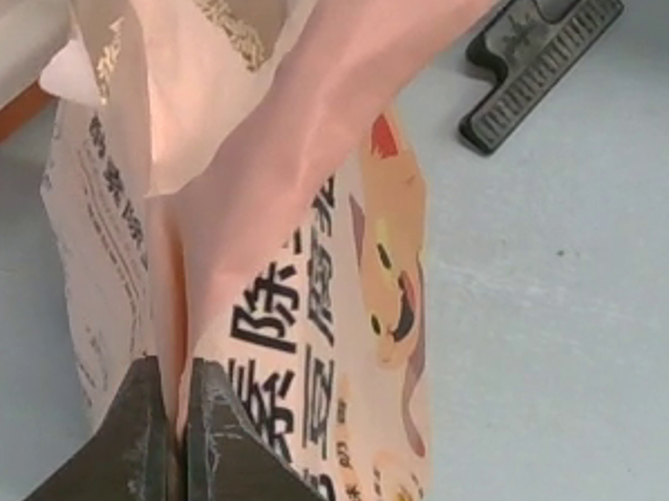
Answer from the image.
The range from the camera to the point at (394, 484) is 25.4 cm.
The camera is separated from the point at (204, 57) by 16.9 cm.
The photo places the point at (52, 249) at a depth of 41.7 cm.
The depth of the point at (502, 54) is 43.4 cm.
From the point at (446, 90) to the point at (502, 54) it is 3.0 cm.
The photo places the point at (542, 204) at a depth of 42.9 cm.
